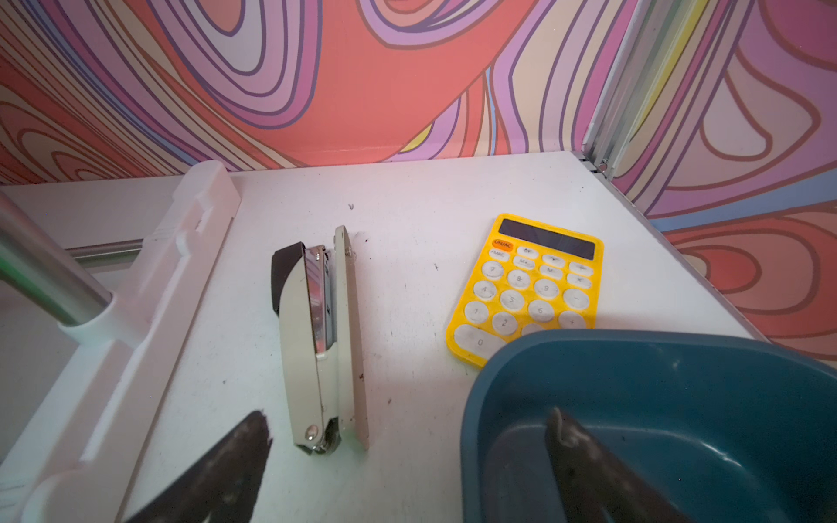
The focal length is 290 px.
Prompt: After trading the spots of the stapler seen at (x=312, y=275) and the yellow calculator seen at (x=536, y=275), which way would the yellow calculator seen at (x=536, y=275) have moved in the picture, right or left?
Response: left

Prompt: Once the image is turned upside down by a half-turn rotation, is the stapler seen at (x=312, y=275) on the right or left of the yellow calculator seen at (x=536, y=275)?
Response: right

